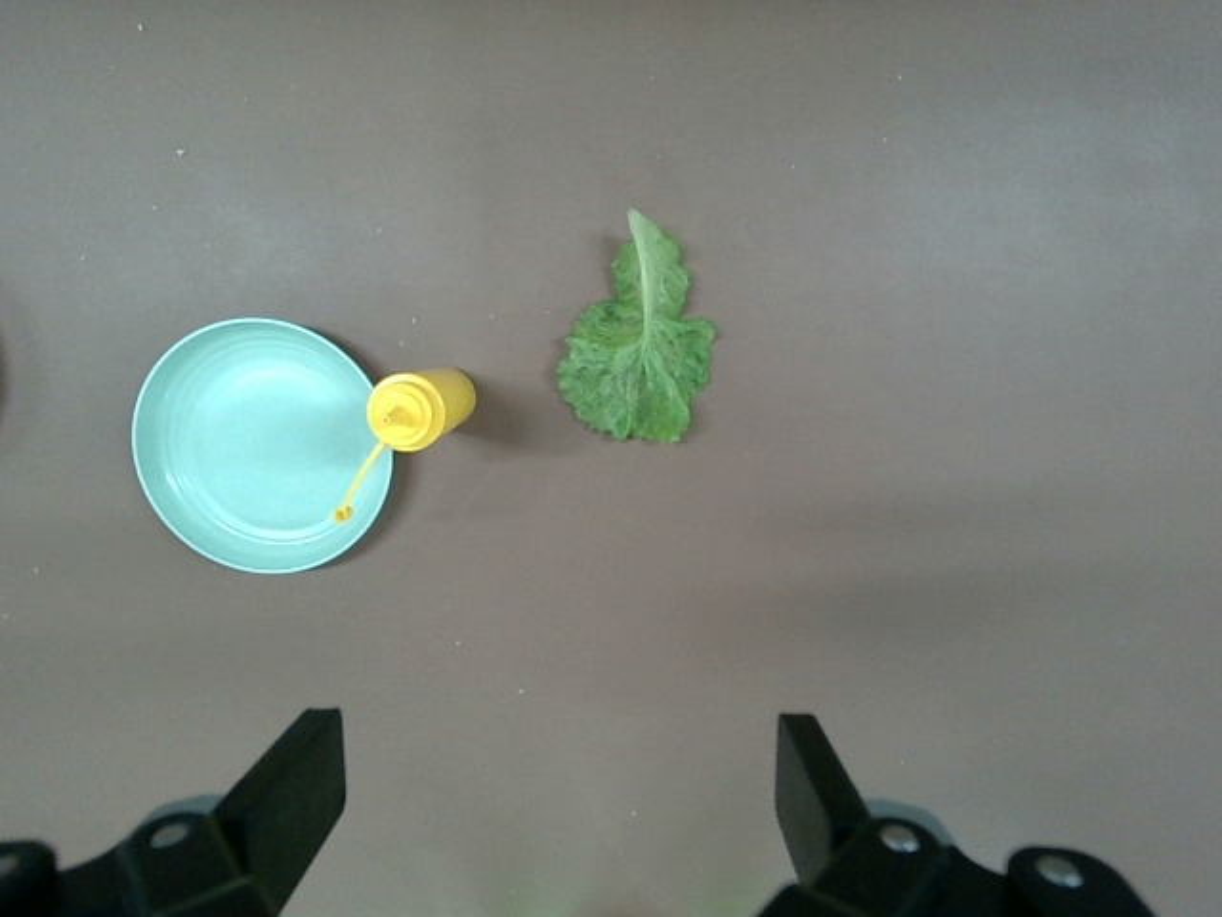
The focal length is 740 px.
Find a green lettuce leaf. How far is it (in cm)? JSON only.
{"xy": [634, 371], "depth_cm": 57.2}
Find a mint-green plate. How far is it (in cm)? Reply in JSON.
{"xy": [252, 438], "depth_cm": 58.3}
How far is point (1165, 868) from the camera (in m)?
0.668
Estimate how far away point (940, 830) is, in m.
0.658
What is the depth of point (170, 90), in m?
0.544
